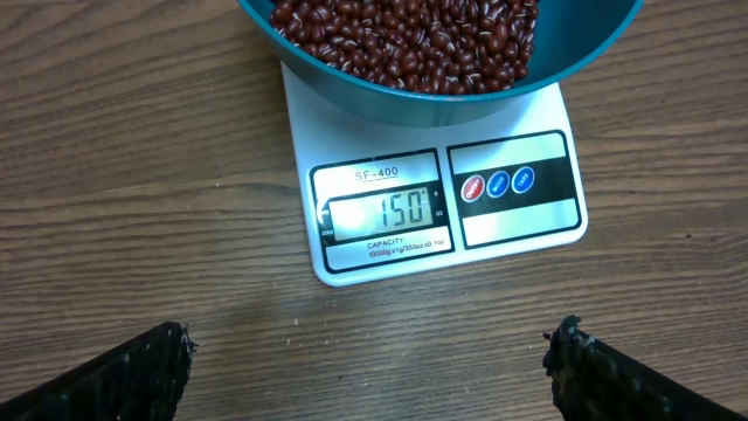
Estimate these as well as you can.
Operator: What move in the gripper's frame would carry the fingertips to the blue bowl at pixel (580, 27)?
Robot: 86 mm to the right; 72 mm up; 106 mm forward.
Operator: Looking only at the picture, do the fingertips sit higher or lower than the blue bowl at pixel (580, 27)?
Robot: Lower.
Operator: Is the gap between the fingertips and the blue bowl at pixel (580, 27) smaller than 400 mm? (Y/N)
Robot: Y.
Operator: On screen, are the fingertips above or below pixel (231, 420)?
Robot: Above.
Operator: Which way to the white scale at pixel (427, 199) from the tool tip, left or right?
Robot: Right.
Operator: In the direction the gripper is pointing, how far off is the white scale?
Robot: Around 112 mm.
